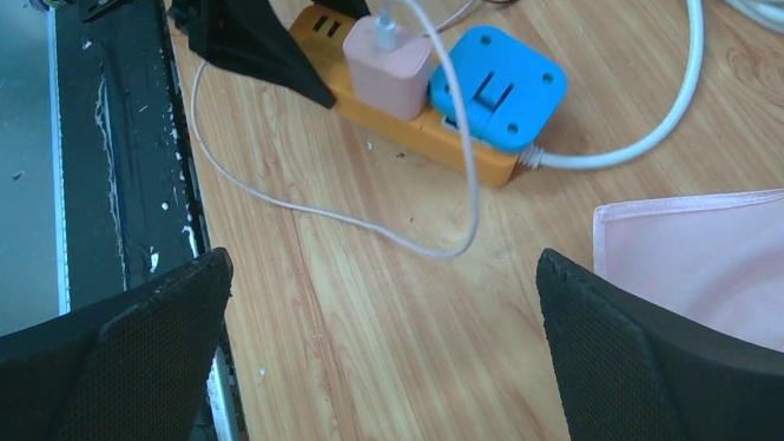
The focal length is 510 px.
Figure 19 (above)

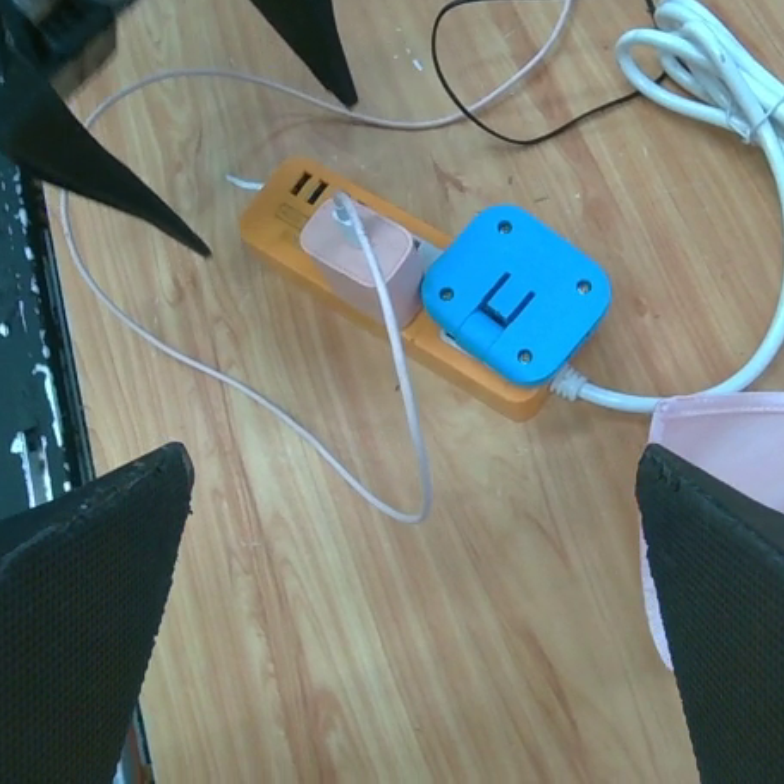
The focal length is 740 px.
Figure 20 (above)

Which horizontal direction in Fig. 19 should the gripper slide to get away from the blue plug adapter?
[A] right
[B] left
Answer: B
